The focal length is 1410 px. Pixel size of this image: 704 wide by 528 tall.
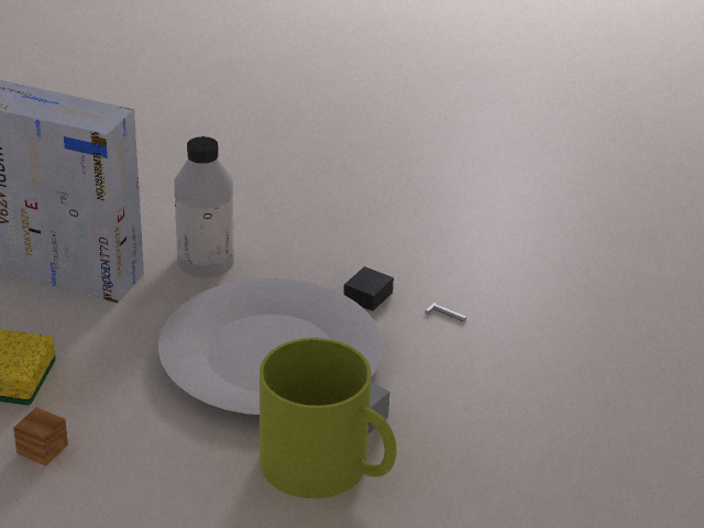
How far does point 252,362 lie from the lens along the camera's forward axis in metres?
1.303

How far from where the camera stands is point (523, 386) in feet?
4.248

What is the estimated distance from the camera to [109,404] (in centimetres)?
125.3

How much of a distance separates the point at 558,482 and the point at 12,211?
0.581 metres

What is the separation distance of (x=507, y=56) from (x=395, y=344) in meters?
0.648

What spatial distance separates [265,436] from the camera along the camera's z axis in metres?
1.156

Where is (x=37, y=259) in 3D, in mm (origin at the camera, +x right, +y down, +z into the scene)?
(-309, -5, 1385)

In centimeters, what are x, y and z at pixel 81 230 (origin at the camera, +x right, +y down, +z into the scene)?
(-25.8, -3.2, 134.4)

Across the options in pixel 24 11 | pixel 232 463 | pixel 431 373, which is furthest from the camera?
pixel 24 11

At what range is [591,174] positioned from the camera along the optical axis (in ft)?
5.301

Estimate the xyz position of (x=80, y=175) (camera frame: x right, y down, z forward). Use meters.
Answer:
(-0.252, -0.082, 1.308)

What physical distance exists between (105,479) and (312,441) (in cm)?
18.4

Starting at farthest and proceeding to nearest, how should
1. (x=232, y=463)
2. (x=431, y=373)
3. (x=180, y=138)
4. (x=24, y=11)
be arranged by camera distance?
(x=24, y=11)
(x=180, y=138)
(x=431, y=373)
(x=232, y=463)

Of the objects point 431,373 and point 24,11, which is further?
point 24,11

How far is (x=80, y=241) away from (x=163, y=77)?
1.569ft

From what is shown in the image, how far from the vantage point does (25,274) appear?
1.403m

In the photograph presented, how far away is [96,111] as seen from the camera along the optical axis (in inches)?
51.44

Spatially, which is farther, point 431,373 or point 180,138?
point 180,138

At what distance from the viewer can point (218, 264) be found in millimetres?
1416

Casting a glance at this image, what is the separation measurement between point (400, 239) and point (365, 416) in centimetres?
39.5

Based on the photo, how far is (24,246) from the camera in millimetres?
1383

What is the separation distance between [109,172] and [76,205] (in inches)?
2.29
